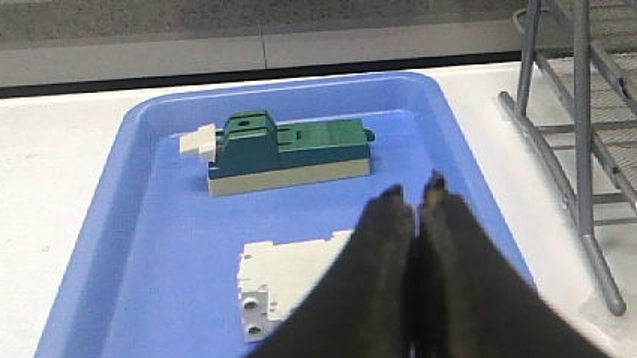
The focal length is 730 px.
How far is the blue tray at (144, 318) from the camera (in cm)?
46.8
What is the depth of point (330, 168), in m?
0.552
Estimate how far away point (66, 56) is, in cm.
70.1
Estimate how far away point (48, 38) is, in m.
0.688
